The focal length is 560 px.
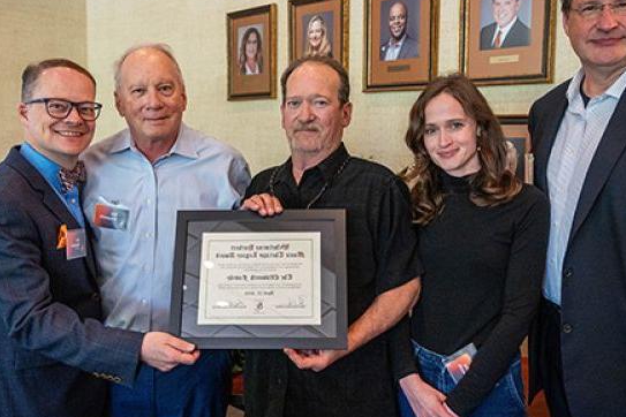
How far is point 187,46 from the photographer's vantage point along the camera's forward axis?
3521mm

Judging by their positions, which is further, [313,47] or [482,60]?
[313,47]

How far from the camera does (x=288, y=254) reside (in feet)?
4.77

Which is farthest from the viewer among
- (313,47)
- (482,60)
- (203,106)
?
(203,106)

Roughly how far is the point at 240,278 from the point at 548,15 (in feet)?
5.11

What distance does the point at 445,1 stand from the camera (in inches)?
94.8

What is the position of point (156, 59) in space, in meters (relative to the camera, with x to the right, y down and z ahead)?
(-0.50, -0.48, 1.79)

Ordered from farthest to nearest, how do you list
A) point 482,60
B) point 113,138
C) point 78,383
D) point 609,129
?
point 482,60, point 113,138, point 78,383, point 609,129

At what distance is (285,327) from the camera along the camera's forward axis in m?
1.41

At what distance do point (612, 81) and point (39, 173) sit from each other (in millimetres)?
1565

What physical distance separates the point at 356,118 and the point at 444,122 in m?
1.34

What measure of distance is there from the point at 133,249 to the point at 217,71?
1880mm

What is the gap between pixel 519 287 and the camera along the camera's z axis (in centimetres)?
141

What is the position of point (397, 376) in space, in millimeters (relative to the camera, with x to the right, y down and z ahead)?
(227, 452, 1530)

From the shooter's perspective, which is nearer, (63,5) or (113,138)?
(113,138)

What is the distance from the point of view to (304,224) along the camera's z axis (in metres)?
1.46

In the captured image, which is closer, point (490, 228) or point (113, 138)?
point (490, 228)

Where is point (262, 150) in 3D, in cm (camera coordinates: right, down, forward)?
(-29, -33, 322)

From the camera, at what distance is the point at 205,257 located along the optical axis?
58.6 inches

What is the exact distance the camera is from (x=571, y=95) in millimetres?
1538

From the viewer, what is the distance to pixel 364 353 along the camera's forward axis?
5.05 feet

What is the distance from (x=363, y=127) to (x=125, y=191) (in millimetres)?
1330

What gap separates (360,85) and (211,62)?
3.69 ft
